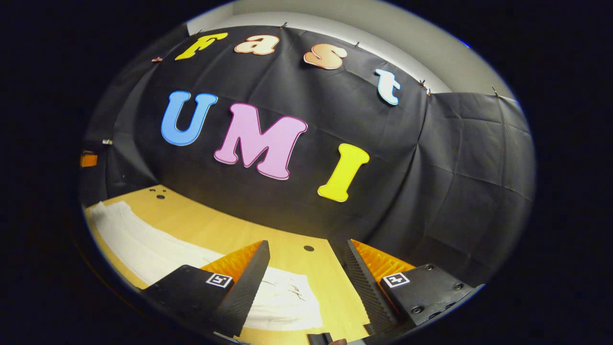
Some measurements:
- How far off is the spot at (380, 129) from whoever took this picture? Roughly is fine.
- 77 cm
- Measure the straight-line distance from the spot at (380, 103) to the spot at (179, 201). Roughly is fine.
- 128 cm
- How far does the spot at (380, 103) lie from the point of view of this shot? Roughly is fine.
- 73 cm
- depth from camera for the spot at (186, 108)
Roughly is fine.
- 49 cm
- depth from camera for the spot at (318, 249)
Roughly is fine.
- 69 cm
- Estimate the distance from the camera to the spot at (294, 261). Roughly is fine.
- 54 cm
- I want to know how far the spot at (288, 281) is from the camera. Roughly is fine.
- 40 cm
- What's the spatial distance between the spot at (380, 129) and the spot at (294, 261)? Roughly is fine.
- 87 cm
